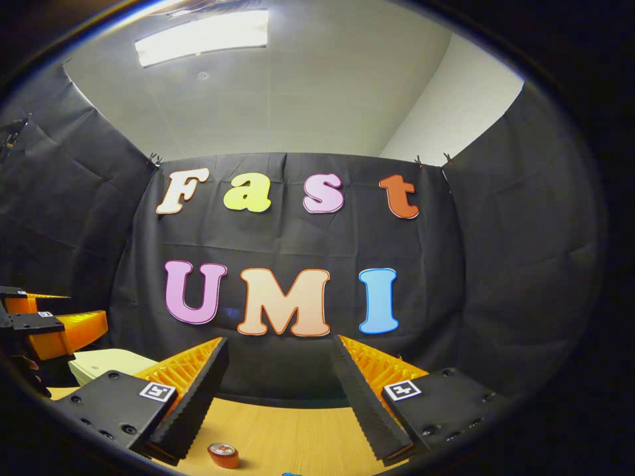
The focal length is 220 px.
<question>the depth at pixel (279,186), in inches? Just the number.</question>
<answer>39.3</answer>
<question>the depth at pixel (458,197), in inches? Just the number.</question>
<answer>41.7</answer>
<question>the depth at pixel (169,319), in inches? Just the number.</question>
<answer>26.8</answer>
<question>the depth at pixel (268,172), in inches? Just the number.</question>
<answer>40.6</answer>
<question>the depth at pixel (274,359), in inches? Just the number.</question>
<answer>26.9</answer>
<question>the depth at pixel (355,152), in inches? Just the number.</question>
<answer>107.8</answer>
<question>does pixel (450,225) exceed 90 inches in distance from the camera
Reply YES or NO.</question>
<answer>NO</answer>
